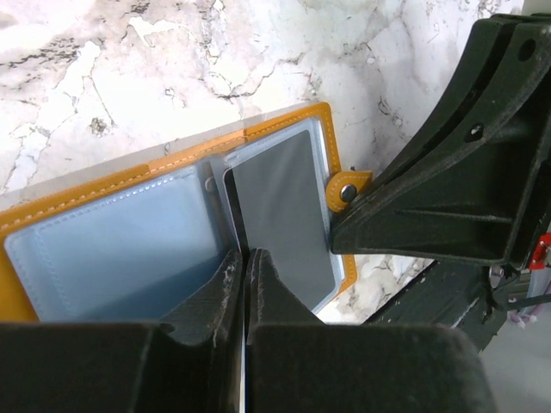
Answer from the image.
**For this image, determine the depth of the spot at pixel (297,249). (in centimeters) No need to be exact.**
17 cm

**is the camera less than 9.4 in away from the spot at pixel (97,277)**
Yes

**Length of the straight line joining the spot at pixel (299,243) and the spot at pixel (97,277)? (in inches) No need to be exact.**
3 in

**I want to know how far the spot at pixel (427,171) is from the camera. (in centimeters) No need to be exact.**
16 cm

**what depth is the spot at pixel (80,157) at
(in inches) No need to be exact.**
5 in

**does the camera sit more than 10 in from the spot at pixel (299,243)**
No

